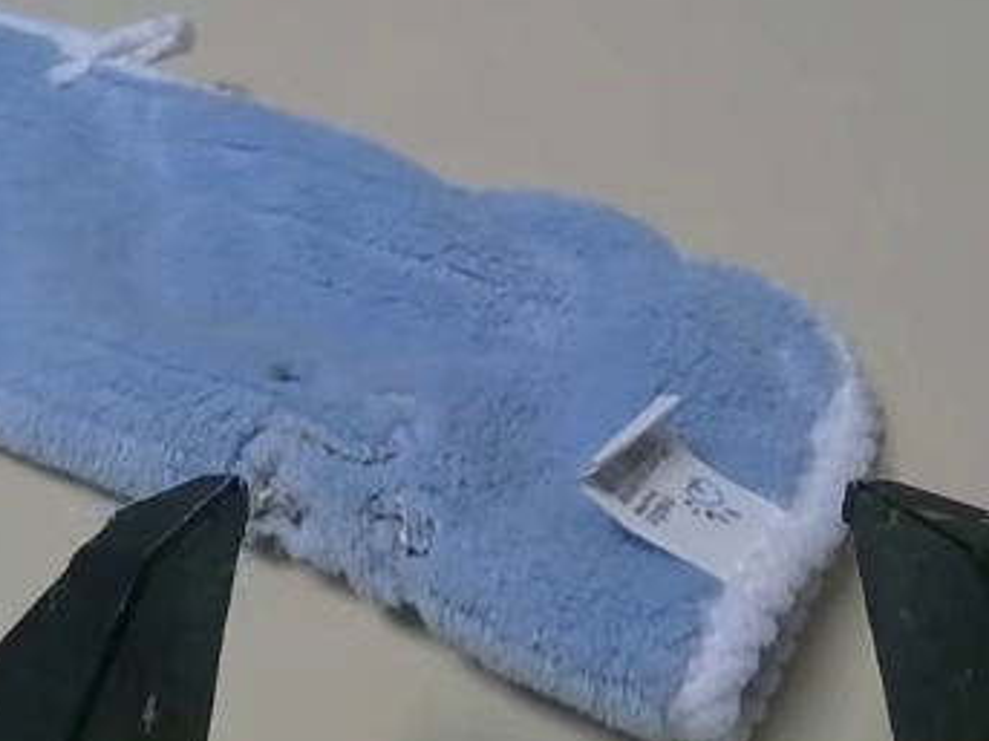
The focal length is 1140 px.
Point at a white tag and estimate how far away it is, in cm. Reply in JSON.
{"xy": [664, 491], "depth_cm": 19.6}
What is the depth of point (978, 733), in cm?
9.2
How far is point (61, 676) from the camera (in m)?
0.085
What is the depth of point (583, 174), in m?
0.295
